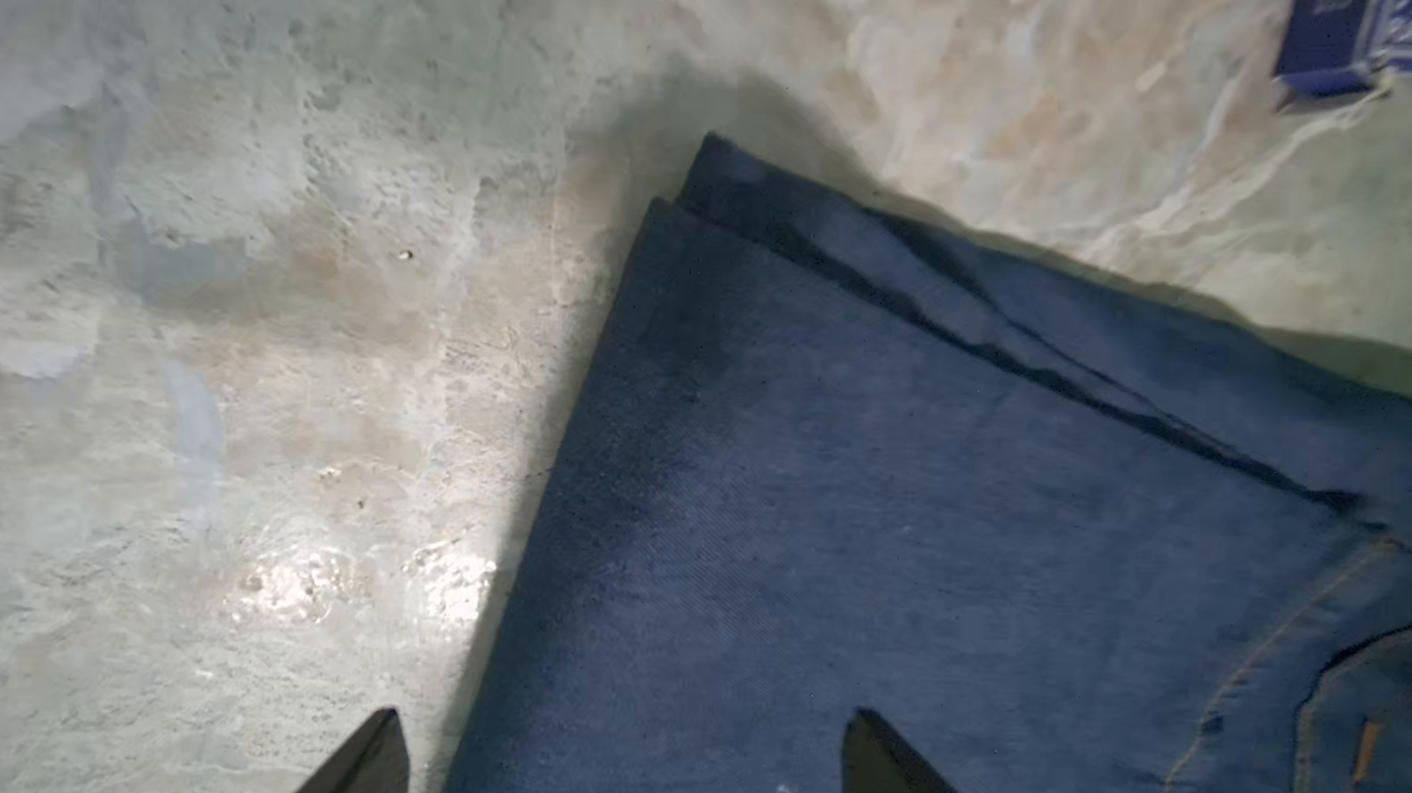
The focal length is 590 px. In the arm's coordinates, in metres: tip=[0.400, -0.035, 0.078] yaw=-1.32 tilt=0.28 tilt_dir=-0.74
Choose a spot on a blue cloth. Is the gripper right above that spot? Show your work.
Blue cloth: at (937, 485)
Going straight down, the gripper lands at: (563, 548)
Gap right in the picture ≈ 0.108 m
Gap up in the picture ≈ 0.004 m
Picture right, in the arm's axes = (cos(yaw), sin(yaw)) = (cos(-1.32), sin(-1.32)) = (0.248, -0.969)
Picture up, in the arm's axes = (-sin(yaw), cos(yaw)) = (0.969, 0.248)
Move = gap right · picture right + gap up · picture up = 0.108 · (0.248, -0.969) + 0.004 · (0.969, 0.248) = (0.031, -0.104) m
New position = tip + move = (0.400, -0.035) + (0.031, -0.104) = (0.431, -0.139) m
Distance to move = √(0.031² + (-0.104)²) = 0.109 m
Lined up (within 0.02 m)? 0.109 ≥ 0.02, so no
